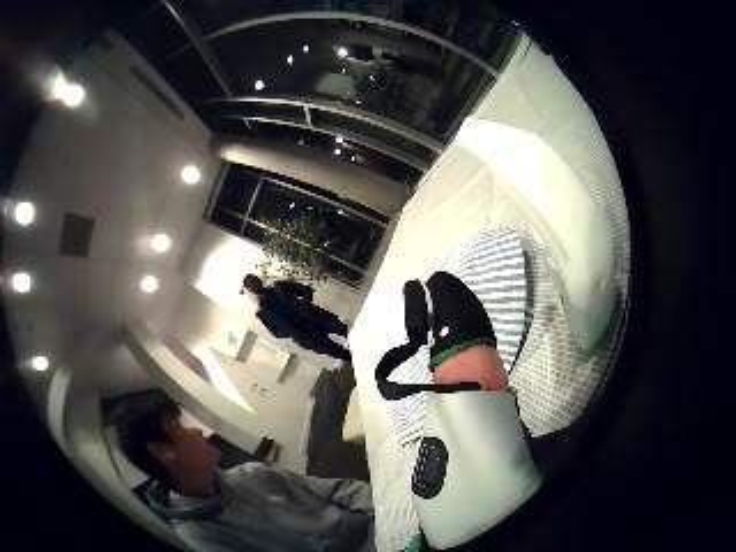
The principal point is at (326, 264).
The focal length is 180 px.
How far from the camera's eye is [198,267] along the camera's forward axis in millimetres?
3013

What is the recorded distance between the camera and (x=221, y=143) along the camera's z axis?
2.172m

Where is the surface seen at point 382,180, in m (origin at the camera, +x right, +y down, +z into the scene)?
(0.746, -1.104, 2.171)

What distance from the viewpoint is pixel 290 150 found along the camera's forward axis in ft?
7.036

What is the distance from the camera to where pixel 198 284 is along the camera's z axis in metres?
2.972

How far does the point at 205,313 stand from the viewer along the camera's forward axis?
9.743ft

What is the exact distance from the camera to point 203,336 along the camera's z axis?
113.85 inches

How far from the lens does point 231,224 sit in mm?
3237

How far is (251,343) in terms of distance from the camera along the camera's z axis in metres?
2.896

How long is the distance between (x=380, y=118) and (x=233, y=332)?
397.5 cm

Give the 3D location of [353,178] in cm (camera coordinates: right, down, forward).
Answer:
(34.5, -111.7, 217.6)

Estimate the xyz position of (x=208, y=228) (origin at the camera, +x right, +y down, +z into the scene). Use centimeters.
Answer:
(-236.3, -69.7, 311.2)

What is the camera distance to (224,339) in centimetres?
289.5
